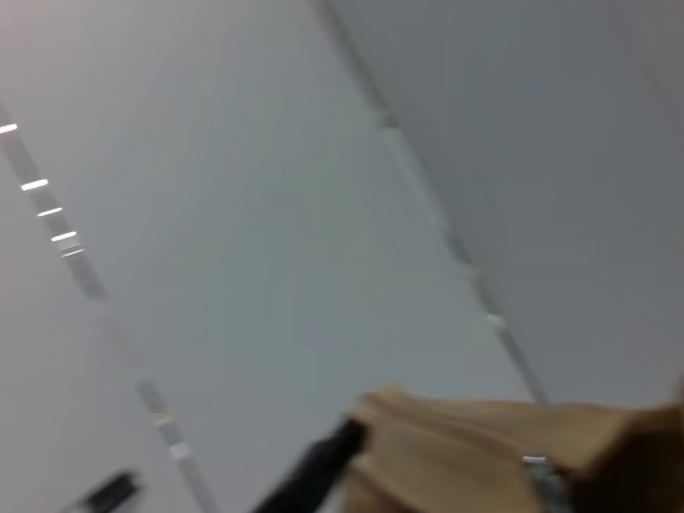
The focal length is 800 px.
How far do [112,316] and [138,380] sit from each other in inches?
2.91

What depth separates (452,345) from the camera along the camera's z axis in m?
0.955

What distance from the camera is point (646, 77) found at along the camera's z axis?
0.644m

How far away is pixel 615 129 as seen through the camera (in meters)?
0.696

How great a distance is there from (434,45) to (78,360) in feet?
1.666

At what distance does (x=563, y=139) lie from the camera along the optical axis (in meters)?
0.762

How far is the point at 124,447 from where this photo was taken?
2.825 ft

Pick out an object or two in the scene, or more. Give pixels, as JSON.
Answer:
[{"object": "bag", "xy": [474, 456]}]

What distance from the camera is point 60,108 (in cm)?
89.1

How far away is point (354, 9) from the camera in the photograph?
0.981 meters

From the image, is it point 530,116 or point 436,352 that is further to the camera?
point 436,352

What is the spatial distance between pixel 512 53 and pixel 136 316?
478 millimetres

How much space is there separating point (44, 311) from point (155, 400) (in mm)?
150

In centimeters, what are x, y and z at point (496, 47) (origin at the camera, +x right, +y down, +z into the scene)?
(15.1, -20.5, 78.8)

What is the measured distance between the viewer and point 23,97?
88.3cm

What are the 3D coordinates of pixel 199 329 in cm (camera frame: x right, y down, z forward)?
(-15.7, 8.1, 89.4)

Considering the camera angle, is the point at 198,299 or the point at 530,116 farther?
the point at 198,299

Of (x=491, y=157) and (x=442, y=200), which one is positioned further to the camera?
(x=442, y=200)
